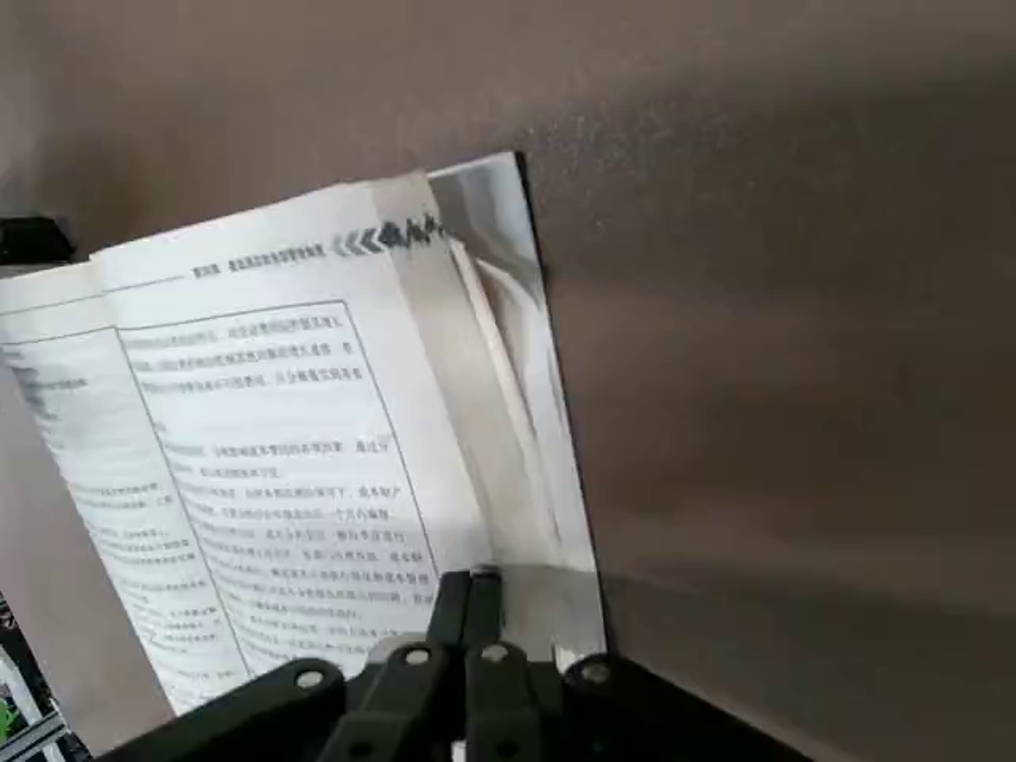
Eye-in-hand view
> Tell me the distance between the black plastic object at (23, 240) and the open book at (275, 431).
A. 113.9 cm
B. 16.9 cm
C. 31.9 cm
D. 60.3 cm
B
